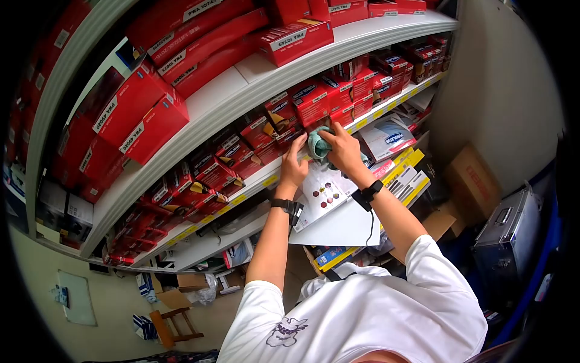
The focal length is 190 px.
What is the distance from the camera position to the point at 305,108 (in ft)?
1.41

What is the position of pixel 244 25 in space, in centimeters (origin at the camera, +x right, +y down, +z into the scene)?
(-8.6, -30.7, 28.3)

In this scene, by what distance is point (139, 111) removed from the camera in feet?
0.75

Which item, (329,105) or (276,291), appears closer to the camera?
(276,291)

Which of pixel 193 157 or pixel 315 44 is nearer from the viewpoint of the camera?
pixel 315 44

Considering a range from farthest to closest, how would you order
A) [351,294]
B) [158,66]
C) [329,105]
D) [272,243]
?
[329,105] > [272,243] > [351,294] > [158,66]

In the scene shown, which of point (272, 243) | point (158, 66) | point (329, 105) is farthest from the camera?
point (329, 105)

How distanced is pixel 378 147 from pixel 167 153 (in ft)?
2.60

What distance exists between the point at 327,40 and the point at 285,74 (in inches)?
4.53

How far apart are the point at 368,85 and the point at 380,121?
16.76 inches

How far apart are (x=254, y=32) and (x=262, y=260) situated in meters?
0.51

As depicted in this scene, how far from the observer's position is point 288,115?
1.606ft

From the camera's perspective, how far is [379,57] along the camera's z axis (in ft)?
1.51

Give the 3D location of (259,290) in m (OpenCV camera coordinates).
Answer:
(-0.053, 0.228, 0.310)

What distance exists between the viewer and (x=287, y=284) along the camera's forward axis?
66.7 centimetres

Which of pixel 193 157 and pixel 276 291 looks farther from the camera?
pixel 193 157

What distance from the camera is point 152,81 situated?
212 mm

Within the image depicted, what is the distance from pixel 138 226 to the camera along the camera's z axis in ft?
1.43

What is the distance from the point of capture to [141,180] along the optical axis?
311mm

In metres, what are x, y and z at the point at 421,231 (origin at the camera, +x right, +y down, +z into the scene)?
(0.301, 0.128, 0.319)

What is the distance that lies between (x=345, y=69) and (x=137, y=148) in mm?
506

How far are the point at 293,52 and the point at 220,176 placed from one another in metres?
0.34

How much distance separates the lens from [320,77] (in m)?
0.45
